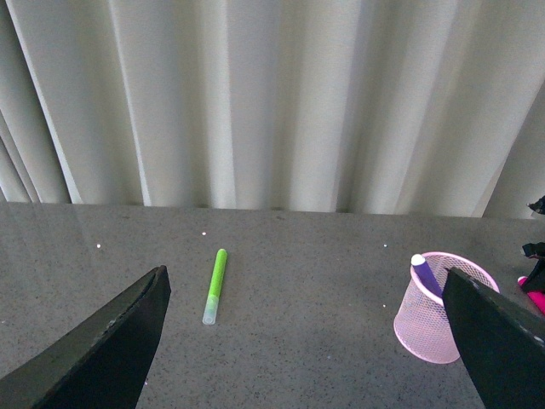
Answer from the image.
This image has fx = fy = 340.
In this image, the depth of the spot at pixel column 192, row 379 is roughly 364 mm.
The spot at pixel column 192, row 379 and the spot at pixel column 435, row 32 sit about 553 mm from each other.
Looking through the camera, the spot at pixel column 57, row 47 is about 494 mm away.
